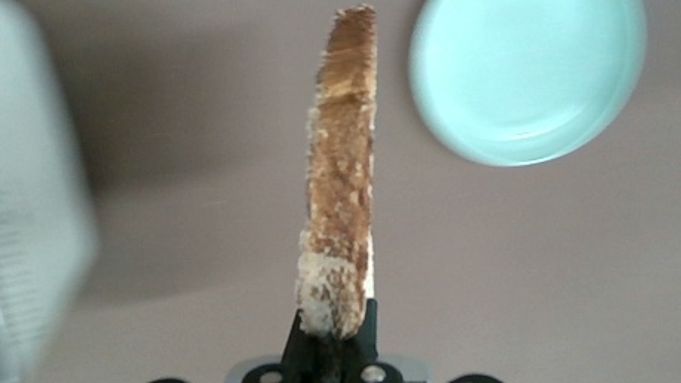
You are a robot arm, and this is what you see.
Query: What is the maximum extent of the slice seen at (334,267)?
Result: 84 millimetres
